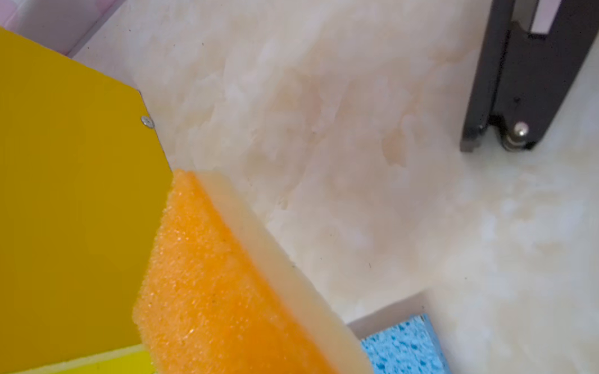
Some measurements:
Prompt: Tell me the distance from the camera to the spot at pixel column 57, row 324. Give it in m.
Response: 0.168 meters

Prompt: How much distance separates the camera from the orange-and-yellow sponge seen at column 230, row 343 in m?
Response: 0.114 meters

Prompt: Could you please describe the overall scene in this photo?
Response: The photo looks down on a pale, marbled surface with several items around its edges. An orange sponge with a paler layer is at the bottom, next to a flat, dark yellow object on the left and a speckled blue item at the lower right. A black object with a metal rivet, which looks like a stapler, is at the upper right.

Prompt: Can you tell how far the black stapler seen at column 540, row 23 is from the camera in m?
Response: 0.159 meters

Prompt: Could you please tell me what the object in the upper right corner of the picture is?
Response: It looks like part of a black stapler.

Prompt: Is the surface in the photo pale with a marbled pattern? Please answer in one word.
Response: Yes

